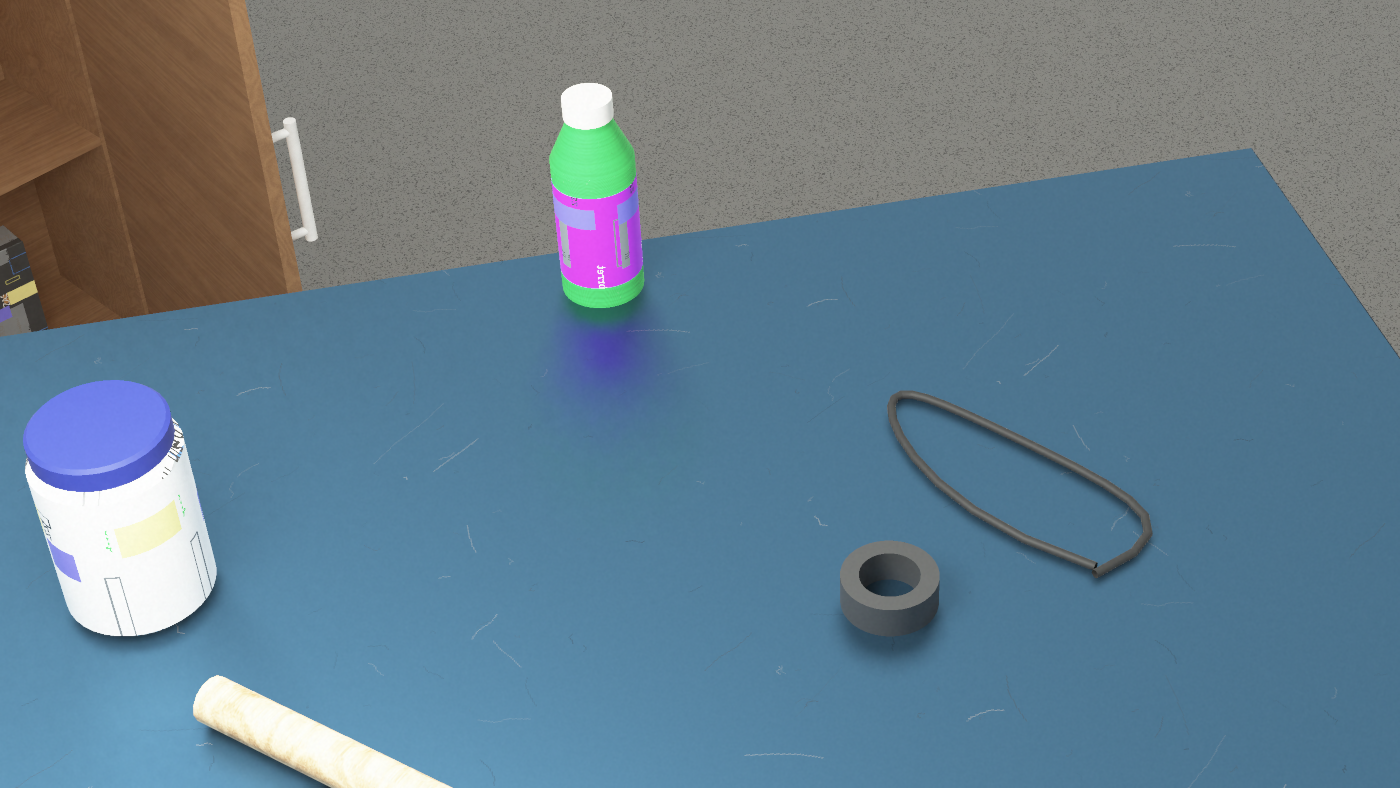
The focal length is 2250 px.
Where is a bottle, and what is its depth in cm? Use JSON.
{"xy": [596, 202], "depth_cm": 132.9}
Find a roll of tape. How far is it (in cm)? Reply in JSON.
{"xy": [884, 608], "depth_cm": 114.2}
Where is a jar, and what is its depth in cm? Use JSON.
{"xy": [119, 507], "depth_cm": 111.6}
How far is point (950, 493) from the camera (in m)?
1.229
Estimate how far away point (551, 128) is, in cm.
322.1
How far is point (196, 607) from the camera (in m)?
1.183
